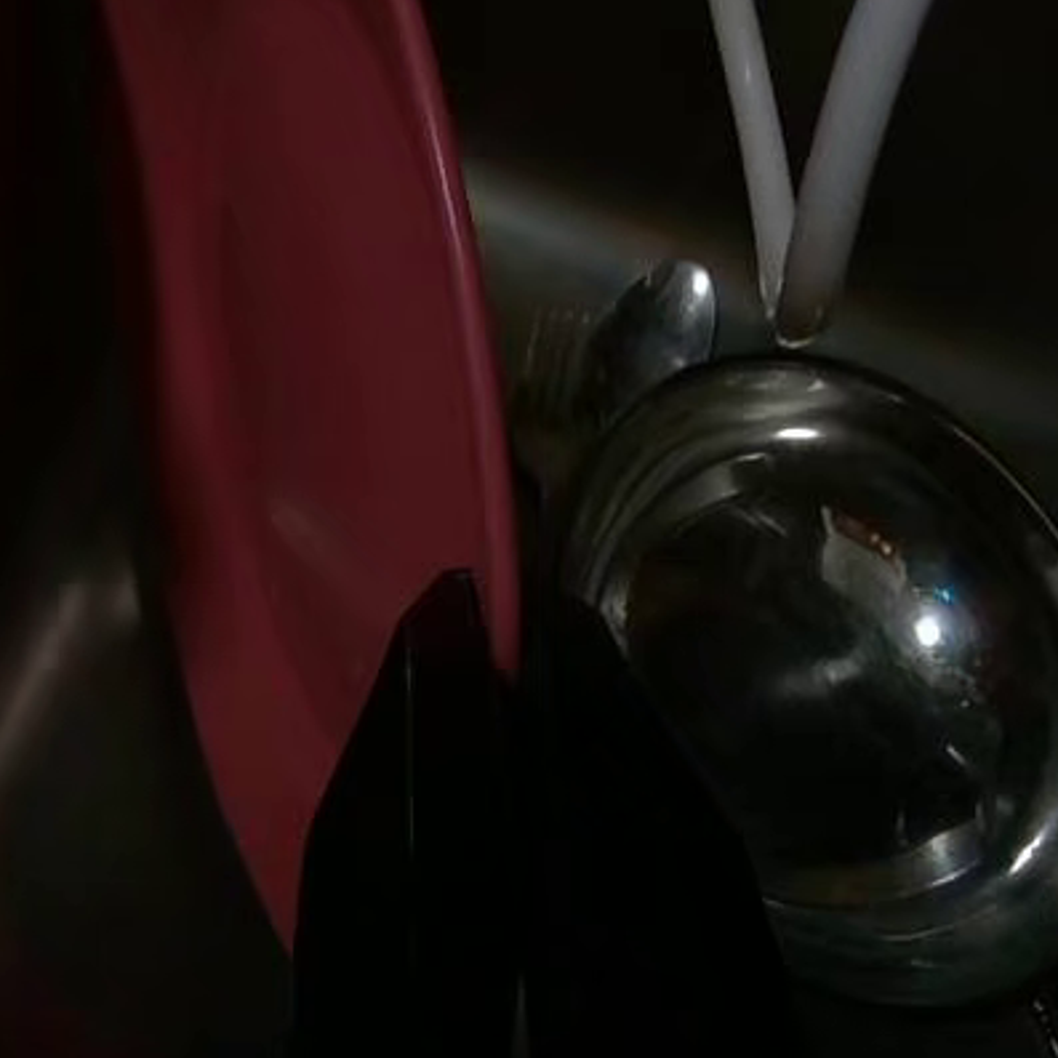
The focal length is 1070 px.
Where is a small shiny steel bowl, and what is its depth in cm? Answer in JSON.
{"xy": [875, 648], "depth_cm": 29.0}
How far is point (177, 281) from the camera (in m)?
0.210
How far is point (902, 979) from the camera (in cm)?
24.4
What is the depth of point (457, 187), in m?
0.080
